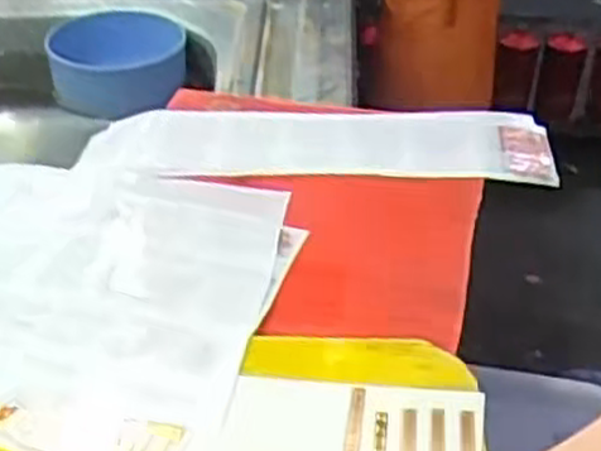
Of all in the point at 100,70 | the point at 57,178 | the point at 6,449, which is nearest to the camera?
the point at 6,449

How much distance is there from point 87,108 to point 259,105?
0.205 metres

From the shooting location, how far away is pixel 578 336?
1.625m

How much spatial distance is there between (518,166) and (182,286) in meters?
0.257

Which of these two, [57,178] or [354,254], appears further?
[57,178]

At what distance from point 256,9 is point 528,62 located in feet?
4.471

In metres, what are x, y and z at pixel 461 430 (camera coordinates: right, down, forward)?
(0.069, 0.087, 0.396)

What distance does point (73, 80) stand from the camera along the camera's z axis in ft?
2.477

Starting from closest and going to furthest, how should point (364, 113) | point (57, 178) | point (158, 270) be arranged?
point (158, 270)
point (57, 178)
point (364, 113)

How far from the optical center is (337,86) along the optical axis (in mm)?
689

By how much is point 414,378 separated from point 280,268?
0.102 meters

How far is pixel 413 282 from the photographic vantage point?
481mm

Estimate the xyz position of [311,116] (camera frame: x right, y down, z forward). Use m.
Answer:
(0.007, -0.073, 0.628)

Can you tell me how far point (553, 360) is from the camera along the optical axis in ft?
5.044

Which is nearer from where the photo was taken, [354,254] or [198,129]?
[354,254]

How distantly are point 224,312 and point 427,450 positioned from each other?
0.127 metres

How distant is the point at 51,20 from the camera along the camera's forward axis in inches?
31.70

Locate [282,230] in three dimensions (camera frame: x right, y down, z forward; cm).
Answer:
(-1.0, 0.3, 51.9)

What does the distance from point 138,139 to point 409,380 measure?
10.60 inches

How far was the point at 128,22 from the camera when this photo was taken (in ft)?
2.662

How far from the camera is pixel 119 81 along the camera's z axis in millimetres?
745

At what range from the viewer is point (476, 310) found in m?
1.539

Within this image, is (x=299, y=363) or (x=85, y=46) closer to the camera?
(x=299, y=363)
